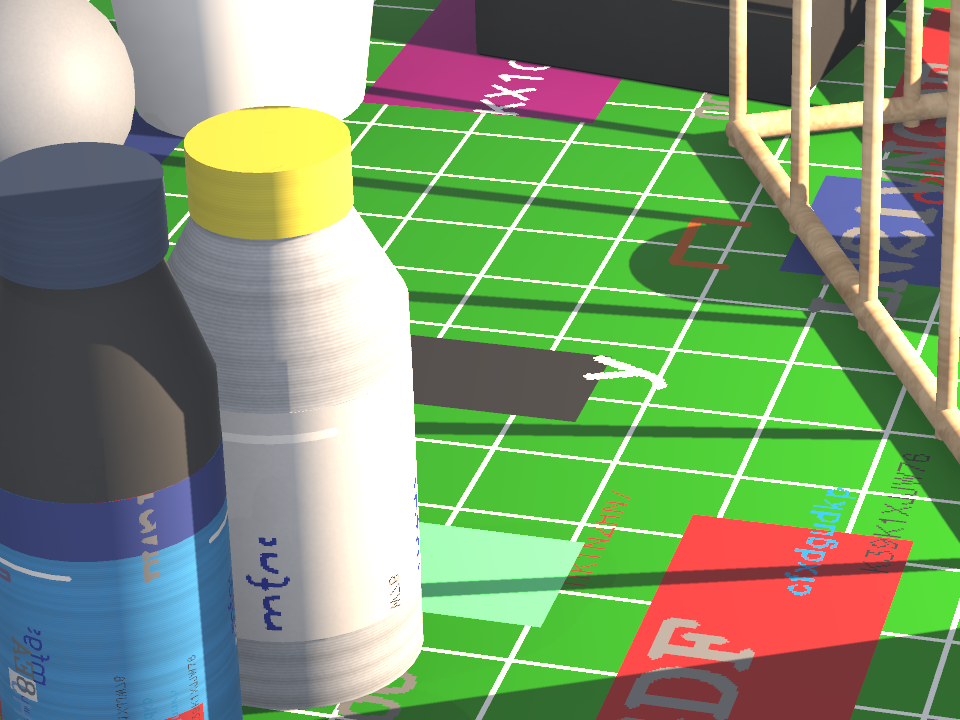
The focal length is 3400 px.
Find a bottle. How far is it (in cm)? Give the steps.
Location: (305, 406)
Edge pixels: (258, 107), (359, 697)
Apparent span = √((359 - 258)² + (697 - 107)²) = 599 px
Actual span ≈ 11.3 cm
Distance = focal length × actual span / apparent span = 3400 × 11.3 / 599 = 64.1 cm
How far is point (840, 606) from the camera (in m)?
0.666
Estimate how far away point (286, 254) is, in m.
0.605
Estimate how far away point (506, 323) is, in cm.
77.9
